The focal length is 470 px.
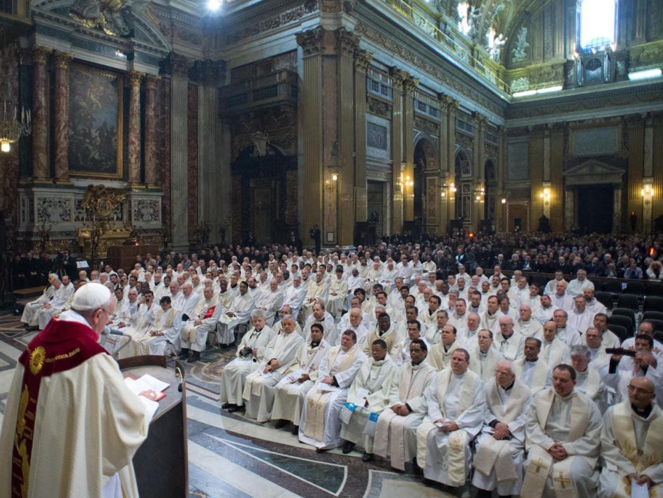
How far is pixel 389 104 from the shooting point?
20.0 m

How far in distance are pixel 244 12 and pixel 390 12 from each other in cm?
578

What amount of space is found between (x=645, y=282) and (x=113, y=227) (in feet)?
51.7

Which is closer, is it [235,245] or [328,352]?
[328,352]

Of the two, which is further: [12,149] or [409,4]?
[409,4]

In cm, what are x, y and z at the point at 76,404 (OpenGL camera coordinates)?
(-118, -72, -217)

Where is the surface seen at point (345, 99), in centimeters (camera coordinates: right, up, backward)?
(50, 539, -1691)

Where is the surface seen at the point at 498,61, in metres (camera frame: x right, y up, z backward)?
(11.46, 12.83, -32.11)

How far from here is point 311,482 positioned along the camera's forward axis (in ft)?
13.5

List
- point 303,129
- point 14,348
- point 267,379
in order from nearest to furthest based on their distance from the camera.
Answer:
point 267,379
point 14,348
point 303,129

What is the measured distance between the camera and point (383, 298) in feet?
27.4

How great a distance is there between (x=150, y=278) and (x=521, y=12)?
32.0 m

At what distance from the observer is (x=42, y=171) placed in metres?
14.7

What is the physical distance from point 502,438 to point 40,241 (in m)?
14.8

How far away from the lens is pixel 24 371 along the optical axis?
7.63 ft

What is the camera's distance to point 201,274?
12.7m

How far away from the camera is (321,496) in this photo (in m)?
3.91

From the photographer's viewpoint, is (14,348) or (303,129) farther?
(303,129)

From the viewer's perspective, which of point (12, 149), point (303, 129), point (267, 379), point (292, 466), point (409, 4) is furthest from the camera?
point (409, 4)

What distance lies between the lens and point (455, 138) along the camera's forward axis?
26.2 m

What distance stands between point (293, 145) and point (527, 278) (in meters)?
9.81

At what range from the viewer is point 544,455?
371cm

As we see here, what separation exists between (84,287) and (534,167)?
34623 millimetres
